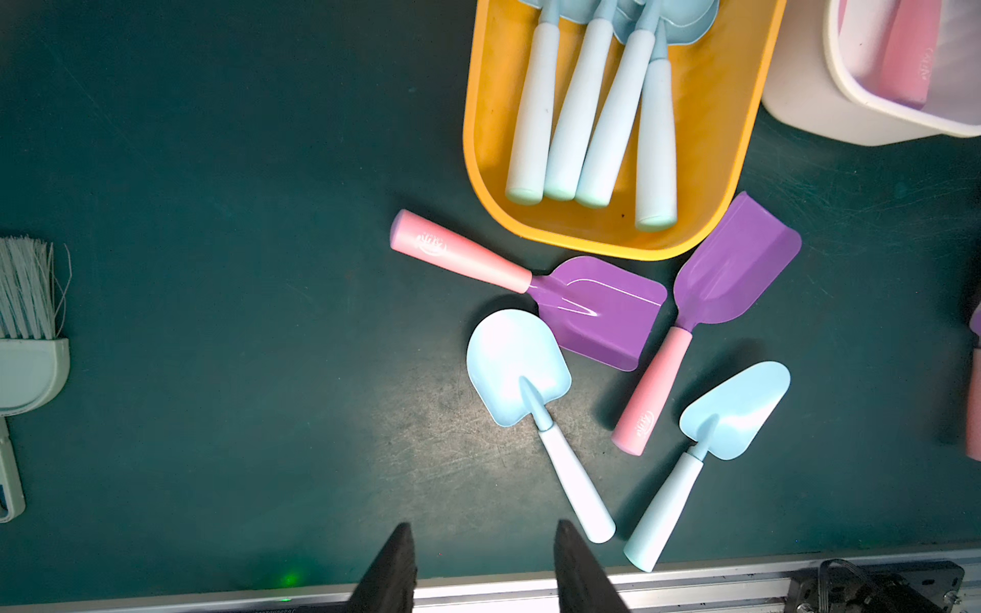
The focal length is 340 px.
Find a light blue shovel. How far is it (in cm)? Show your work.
Location: (515, 362)
Opposite edges: (492, 314), (597, 542)
Apparent size = √((597 − 492)² + (542 − 314)²) = 251 px
Actual size ≈ 20.7 cm
Distance = focal length × actual size ÷ apparent size = 340 × 20.7 ÷ 251 = 28.0 cm
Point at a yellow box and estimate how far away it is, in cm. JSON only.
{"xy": [720, 69], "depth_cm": 21.6}
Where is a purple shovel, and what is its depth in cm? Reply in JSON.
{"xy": [751, 248], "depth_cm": 27.0}
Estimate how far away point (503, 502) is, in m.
0.31
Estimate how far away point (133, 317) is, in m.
0.24
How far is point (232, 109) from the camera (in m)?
0.23
